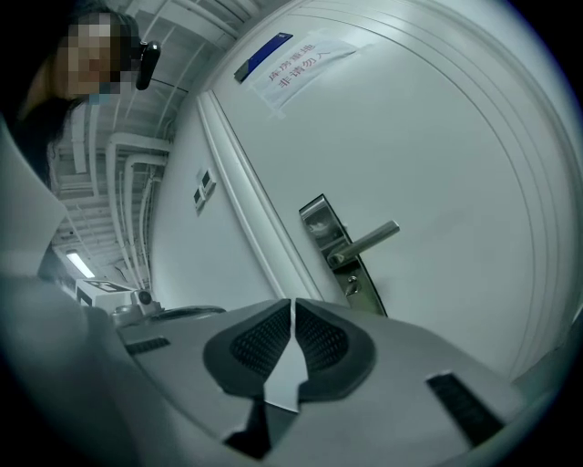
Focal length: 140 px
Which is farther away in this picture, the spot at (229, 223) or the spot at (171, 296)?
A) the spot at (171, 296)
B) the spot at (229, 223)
A
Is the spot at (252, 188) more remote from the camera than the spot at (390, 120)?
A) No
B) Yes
B
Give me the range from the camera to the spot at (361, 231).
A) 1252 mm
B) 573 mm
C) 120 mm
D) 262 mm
D
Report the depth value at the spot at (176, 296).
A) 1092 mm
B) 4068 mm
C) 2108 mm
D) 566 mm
A
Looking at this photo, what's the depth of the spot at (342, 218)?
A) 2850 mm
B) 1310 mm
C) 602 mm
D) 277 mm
D
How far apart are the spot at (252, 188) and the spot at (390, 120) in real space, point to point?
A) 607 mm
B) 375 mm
B
